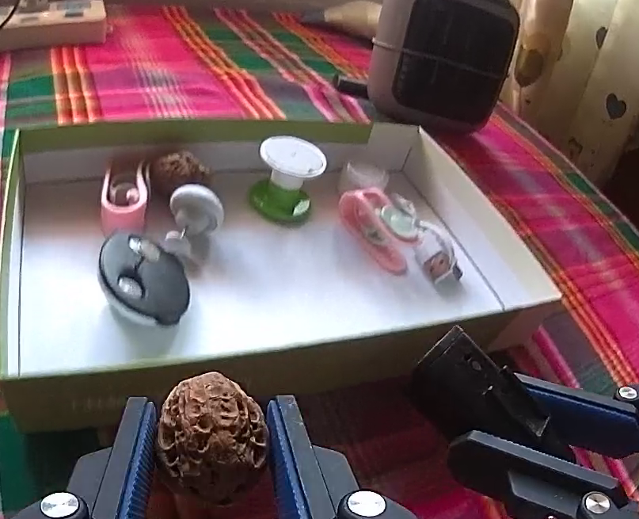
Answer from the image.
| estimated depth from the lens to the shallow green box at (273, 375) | 15.8 centimeters |
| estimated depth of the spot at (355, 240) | 25.8 centimeters |
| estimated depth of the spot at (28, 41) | 34.2 centimeters |
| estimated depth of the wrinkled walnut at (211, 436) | 9.6 centimeters |
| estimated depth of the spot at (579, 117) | 87.9 centimeters |
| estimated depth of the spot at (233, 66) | 39.6 centimeters |
